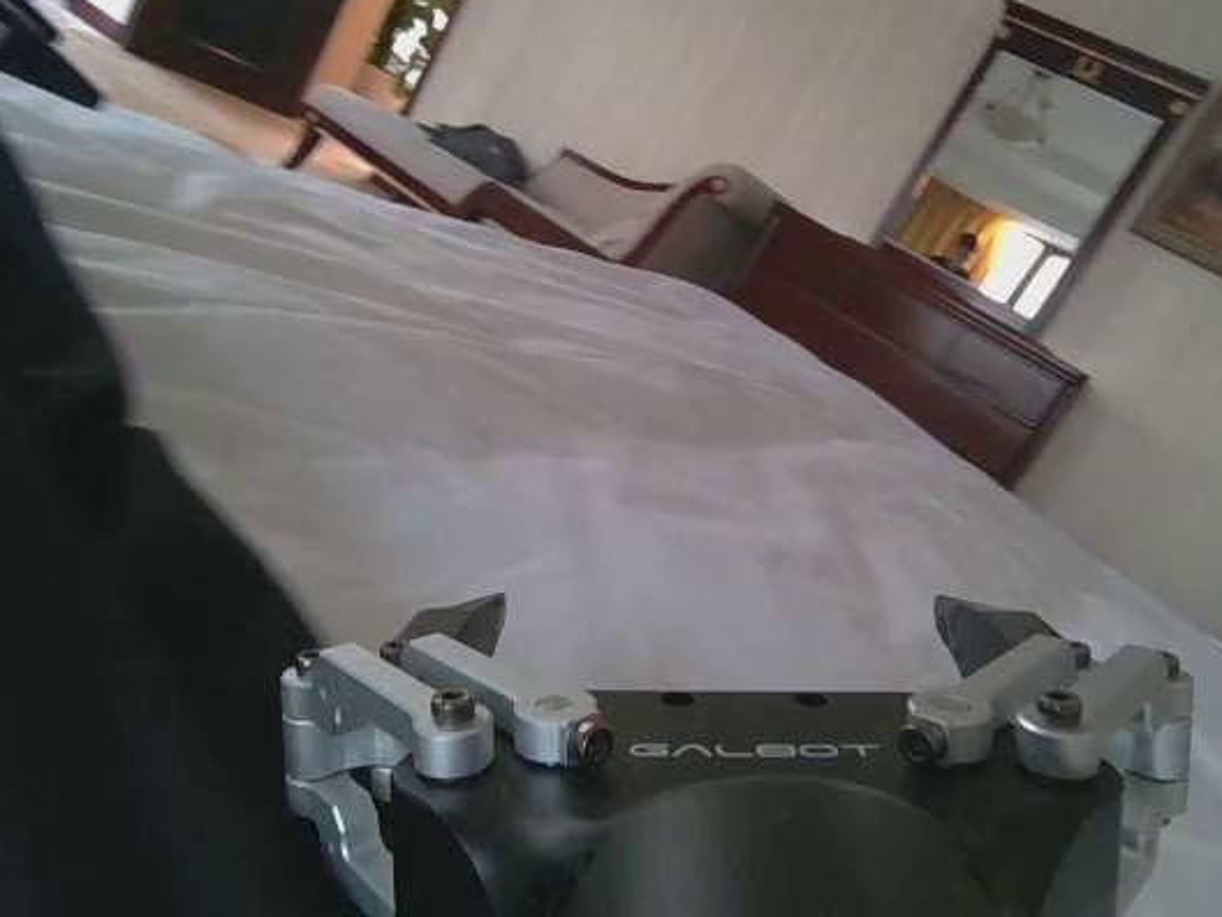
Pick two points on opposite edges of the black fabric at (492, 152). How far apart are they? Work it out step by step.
Actual size ≈ 41.5 cm
Opposite edges: (443, 125), (528, 173)
Size in the image = √((528 - 443)² + (173 - 125)²) = 98 px
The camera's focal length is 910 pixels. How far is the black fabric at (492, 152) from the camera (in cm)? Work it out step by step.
Depth = focal length · actual size / size in the image = 910 · 41.5 / 98 = 385.4 cm
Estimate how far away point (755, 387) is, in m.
0.900
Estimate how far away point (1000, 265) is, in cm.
319.9
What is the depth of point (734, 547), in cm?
48.2
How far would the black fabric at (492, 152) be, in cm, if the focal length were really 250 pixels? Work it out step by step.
Depth = focal length · actual size / size in the image = 250 · 41.5 / 98 = 105.9 cm
